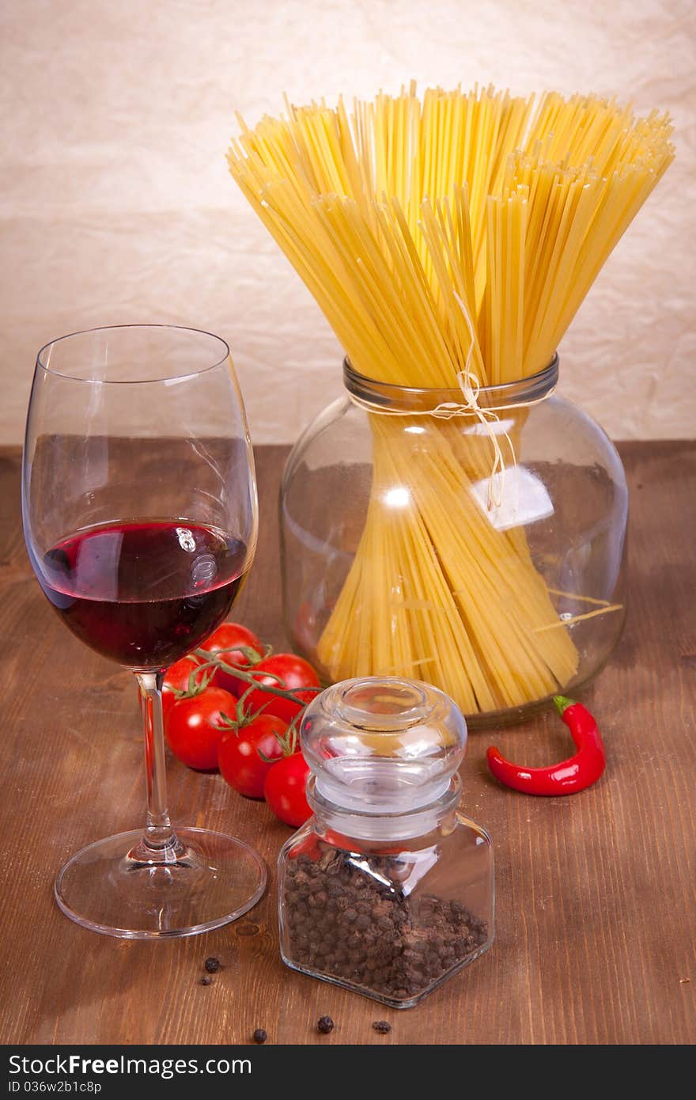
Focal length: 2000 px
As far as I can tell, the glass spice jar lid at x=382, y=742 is 65.8cm from the camera.
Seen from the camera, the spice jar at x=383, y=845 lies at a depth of 66.0cm.
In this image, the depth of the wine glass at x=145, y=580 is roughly 66.2cm.
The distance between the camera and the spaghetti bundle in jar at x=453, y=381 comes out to 77.7cm.
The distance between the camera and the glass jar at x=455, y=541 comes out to 78.8cm.
